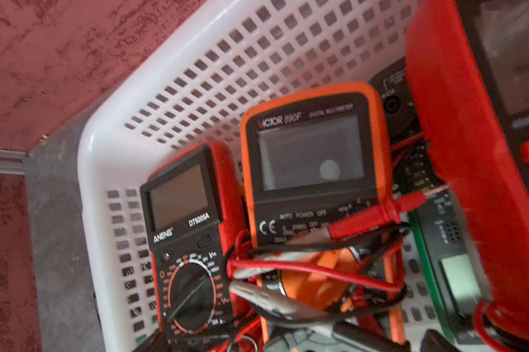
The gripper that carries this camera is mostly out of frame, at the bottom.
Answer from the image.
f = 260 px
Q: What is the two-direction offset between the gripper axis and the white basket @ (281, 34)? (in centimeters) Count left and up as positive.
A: (0.8, 10.2)
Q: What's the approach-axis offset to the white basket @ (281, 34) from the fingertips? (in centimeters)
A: 12.5
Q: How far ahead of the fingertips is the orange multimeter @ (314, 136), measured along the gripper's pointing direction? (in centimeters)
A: 7.5
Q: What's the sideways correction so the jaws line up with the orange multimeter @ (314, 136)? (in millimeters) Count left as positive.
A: -11
